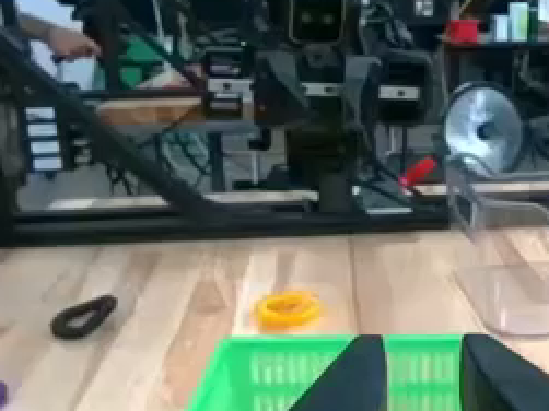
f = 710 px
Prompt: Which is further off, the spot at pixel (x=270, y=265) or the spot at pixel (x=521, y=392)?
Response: The spot at pixel (x=270, y=265)

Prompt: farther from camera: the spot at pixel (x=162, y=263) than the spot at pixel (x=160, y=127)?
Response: No

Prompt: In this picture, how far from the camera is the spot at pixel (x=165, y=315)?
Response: 23.4 inches

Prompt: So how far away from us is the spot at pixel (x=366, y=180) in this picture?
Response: 31.7 inches

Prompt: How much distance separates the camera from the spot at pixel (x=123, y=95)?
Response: 76.2 inches

